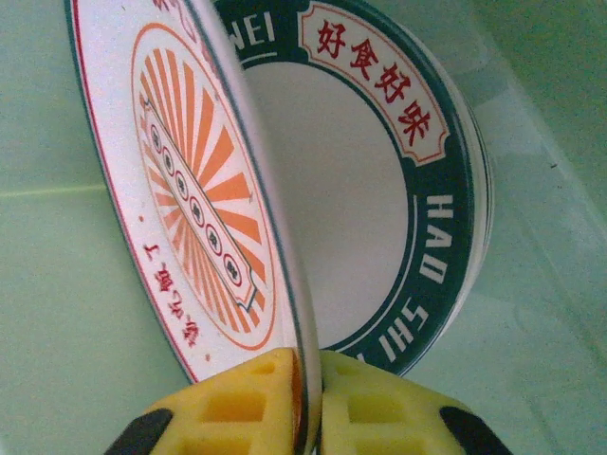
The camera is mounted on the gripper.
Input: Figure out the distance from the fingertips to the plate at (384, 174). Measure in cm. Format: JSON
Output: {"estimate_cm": 9.0}
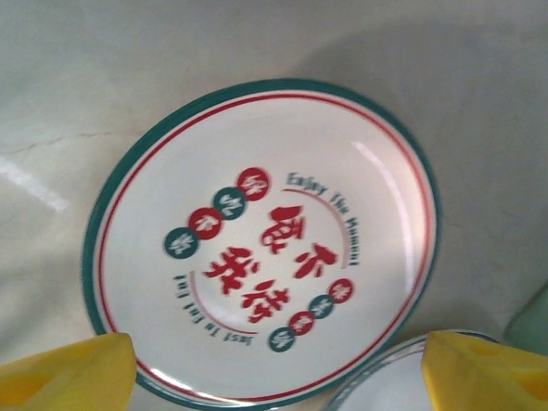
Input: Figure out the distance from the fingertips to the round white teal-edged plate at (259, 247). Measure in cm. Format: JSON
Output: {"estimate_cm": 9.4}
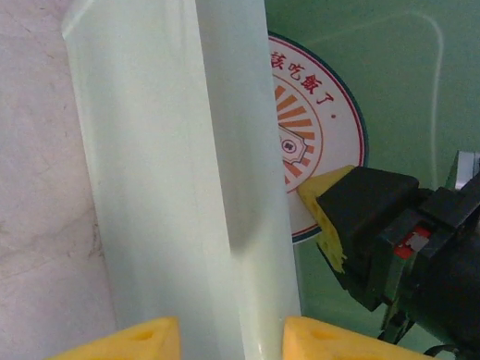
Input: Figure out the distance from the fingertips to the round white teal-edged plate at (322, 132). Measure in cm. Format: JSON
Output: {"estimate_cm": 20.9}
